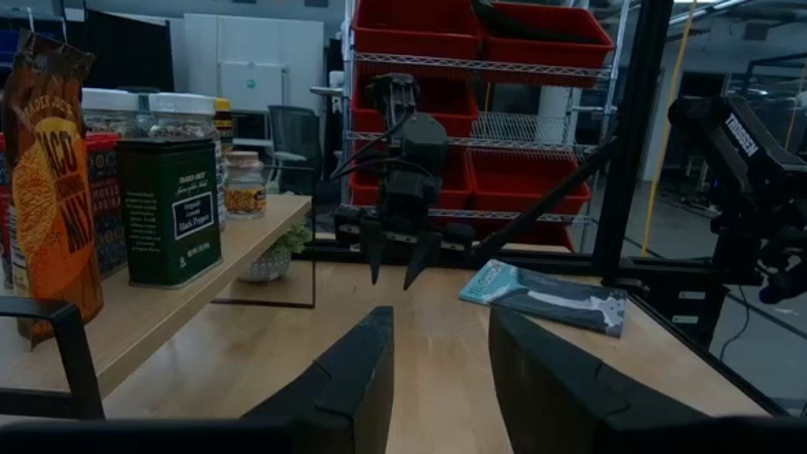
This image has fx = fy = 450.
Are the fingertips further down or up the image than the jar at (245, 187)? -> down
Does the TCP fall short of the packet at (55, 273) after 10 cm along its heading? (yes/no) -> no
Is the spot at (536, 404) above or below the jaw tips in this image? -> below
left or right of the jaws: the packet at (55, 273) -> left
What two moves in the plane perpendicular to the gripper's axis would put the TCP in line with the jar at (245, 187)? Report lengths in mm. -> left 158 mm, then down 27 mm
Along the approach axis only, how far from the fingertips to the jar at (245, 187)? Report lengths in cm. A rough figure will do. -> 30 cm
